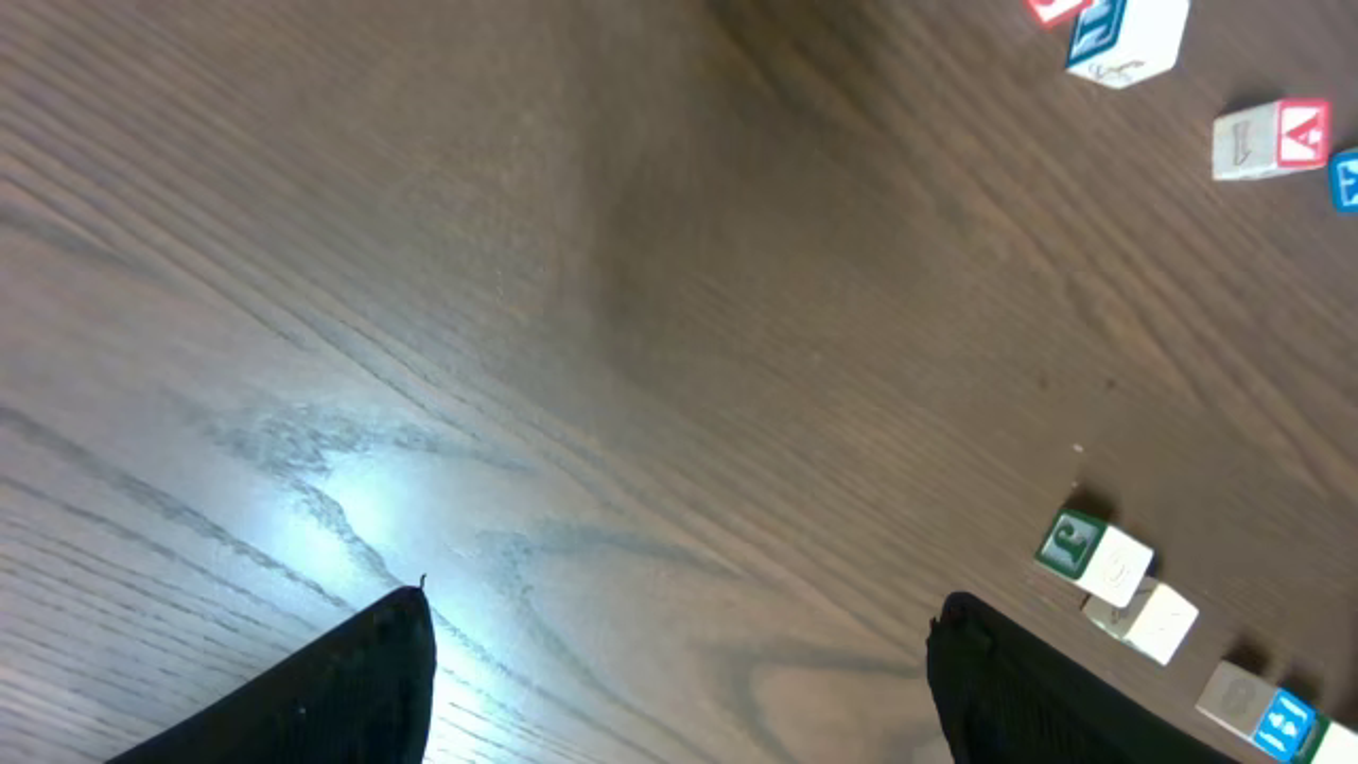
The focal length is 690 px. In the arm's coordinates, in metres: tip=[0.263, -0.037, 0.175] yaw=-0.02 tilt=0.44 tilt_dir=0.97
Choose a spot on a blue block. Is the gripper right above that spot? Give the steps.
Blue block: at (1289, 718)
Going straight down, the gripper lands at: (565, 426)
Gap right in the picture ≈ 0.374 m
Gap up in the picture ≈ -0.165 m
Picture right, in the arm's axes = (cos(yaw), sin(yaw)) = (cos(-0.02), sin(-0.02)) = (1.000, -0.020)
Picture up, in the arm's axes = (-sin(yaw), cos(yaw)) = (0.020, 1.000)
Move = gap right · picture right + gap up · picture up = 0.374 · (1.000, -0.020) + (-0.165) · (0.020, 1.000) = (0.371, -0.172) m
Goal = tip + move = (0.263, -0.037) + (0.371, -0.172) = (0.634, -0.209) m
Length of the move = √(0.371² + (-0.172)²) = 0.409 m
Lined up (within 0.02 m)? 0.409 ≥ 0.02, so no
